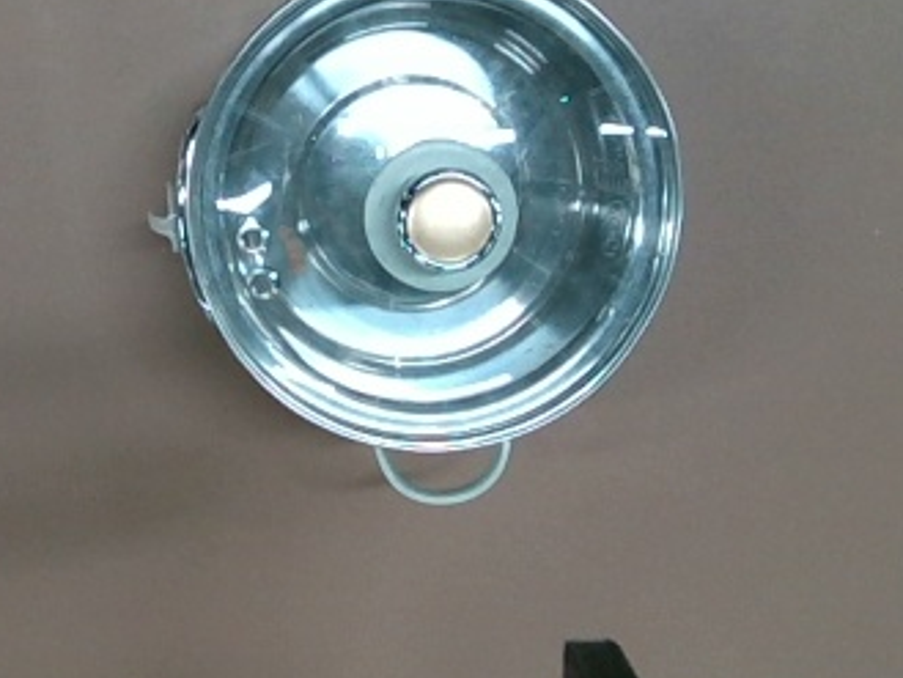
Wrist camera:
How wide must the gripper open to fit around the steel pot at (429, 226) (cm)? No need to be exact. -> 25
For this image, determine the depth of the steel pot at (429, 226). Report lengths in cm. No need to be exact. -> 47
